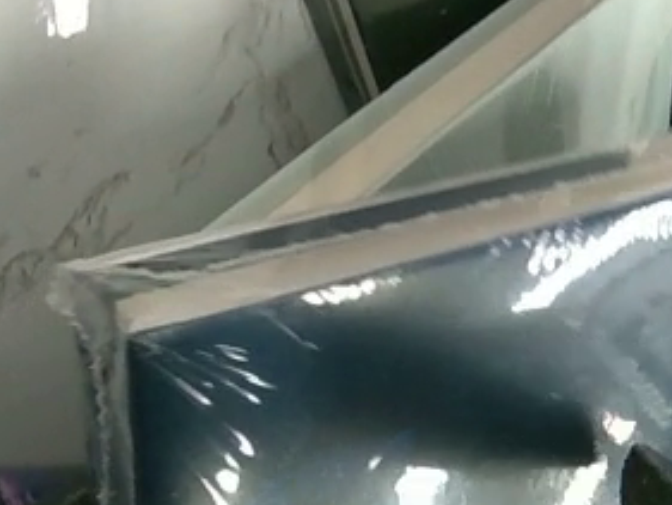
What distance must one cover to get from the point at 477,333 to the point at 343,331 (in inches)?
0.85

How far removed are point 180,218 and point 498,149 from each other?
59 mm

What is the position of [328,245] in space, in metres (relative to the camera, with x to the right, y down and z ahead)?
(-0.001, -0.001, 0.106)

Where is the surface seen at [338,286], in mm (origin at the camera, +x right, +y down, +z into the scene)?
(0, 4, 100)

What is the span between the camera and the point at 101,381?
3.62 inches

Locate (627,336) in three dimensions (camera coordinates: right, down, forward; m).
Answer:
(0.043, 0.012, 0.137)

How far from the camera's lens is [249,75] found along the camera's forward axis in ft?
0.59

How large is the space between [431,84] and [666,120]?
8.9 centimetres

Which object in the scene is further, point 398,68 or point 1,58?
point 398,68

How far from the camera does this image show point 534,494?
0.14 meters

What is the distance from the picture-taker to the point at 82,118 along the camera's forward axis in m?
0.15

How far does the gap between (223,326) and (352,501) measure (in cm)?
3.3

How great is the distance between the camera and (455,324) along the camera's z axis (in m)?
0.11

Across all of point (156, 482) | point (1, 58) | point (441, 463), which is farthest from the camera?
point (1, 58)

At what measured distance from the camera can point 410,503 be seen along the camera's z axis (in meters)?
0.12

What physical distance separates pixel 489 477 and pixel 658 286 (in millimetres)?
38

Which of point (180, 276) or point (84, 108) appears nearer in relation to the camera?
point (180, 276)

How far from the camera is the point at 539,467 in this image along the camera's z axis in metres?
0.14

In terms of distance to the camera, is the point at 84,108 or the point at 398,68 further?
the point at 398,68

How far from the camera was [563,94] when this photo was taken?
18.0 centimetres

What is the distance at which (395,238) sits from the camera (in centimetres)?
10.9

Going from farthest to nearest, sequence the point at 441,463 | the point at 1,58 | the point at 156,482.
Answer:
1. the point at 1,58
2. the point at 441,463
3. the point at 156,482
